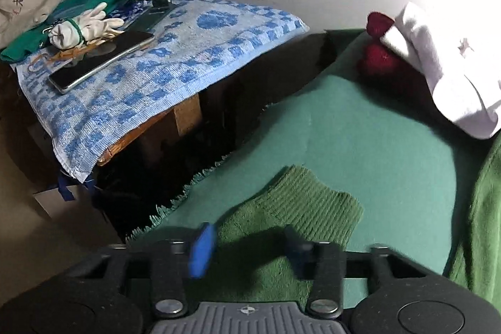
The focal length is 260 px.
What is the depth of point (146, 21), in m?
0.428
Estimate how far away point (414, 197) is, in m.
0.200
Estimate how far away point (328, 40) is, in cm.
50.7
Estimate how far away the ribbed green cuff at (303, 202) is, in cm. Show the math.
Actual size ≈ 6.8 cm
Edge pixels: (273, 184), (352, 231)
Size in pixels = √((352 - 273)² + (231 - 184)²) = 92 px
Depth = focal length × actual size / size in pixels = 260 × 6.8 / 92 = 19.2 cm
